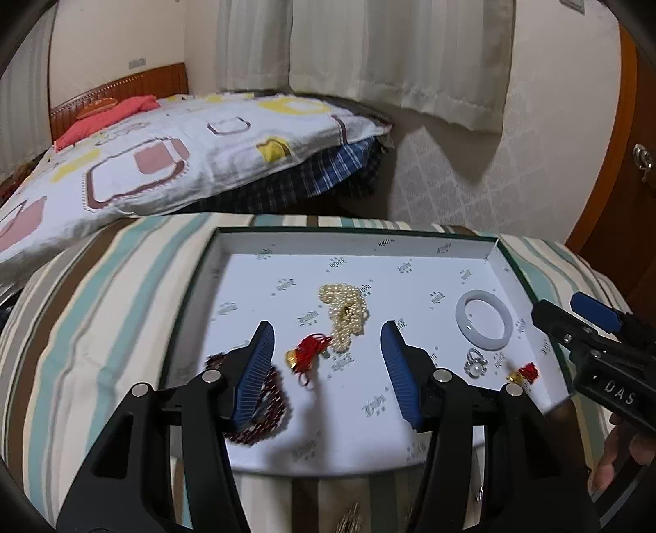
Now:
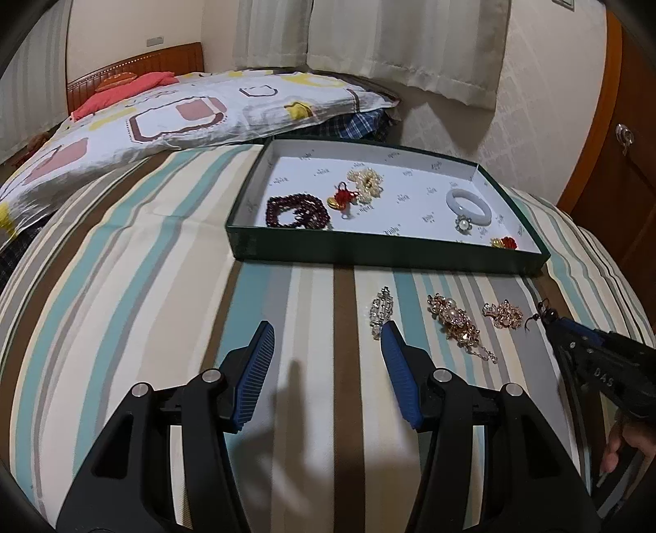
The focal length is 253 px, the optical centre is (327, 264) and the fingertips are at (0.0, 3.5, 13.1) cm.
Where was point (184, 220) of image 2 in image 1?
[116, 382]
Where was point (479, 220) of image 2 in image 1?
[496, 345]
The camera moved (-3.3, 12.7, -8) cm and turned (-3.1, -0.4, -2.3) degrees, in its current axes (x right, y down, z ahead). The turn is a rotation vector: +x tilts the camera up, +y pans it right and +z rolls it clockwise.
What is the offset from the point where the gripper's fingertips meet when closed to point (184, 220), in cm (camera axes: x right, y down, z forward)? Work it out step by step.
In image 1: (116, 382)
Lens distortion: too large to triangulate
Depth by eye ~ 22.9 cm
Right of the camera ~ -14.7 cm
Down from the camera ~ -4.6 cm
From the fingertips = (right, down, depth) - fingertips = (-14.7, -4.6, 22.9) - (0.0, 3.5, 13.1) = (-14.7, -8.1, 9.8) cm
If I closed now, would that point be between the fingertips? no
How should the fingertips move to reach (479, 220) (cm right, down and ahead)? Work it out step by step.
In image 1: (496, 345)
Lens distortion: too large to triangulate
Depth by eye ~ 27.0 cm
Right of the camera ~ 19.0 cm
Down from the camera ~ -5.5 cm
From the fingertips = (right, down, depth) - fingertips = (19.0, -5.5, 27.0) - (0.0, 3.5, 13.1) = (19.0, -9.0, 13.9) cm
If I closed now, would that point be between the fingertips? no
